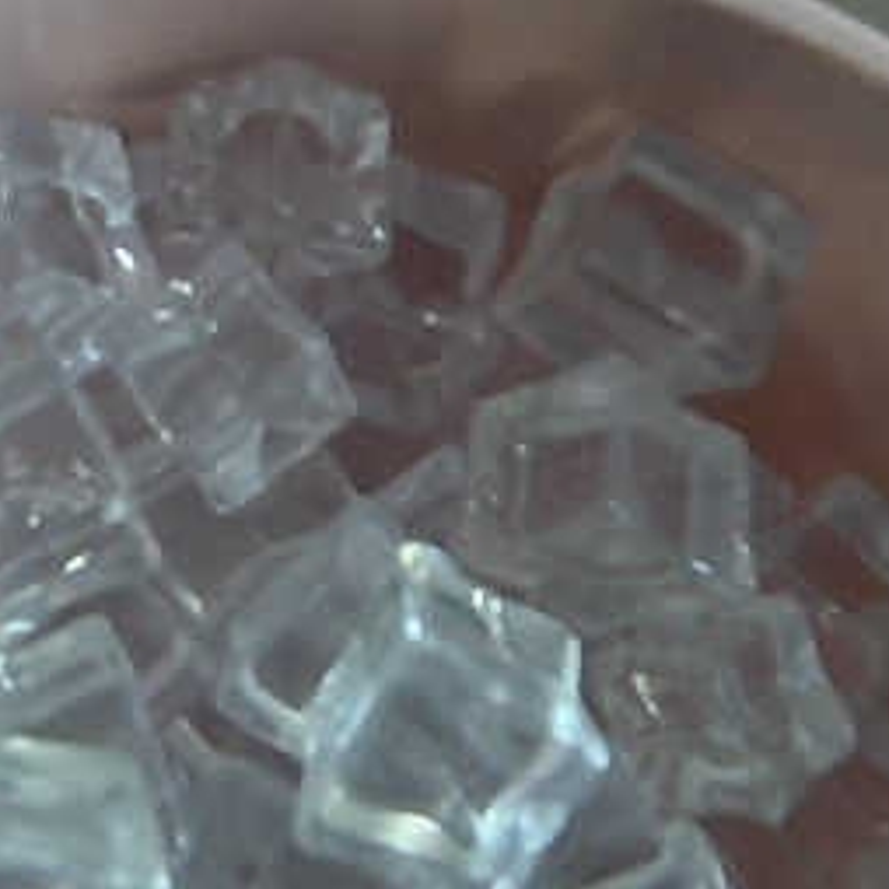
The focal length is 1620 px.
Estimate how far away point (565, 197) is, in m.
0.173
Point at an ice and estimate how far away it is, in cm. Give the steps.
Position in the image: (663, 253)
Edges: (537, 214), (778, 318)
Apparent size = √((778 - 537)² + (318 - 214)²) = 262 px
Actual size ≈ 2.7 cm
Depth = focal length · actual size / apparent size = 1620 · 2.7 / 262 = 16.7 cm
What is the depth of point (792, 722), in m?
0.173
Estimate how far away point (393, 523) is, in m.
0.176
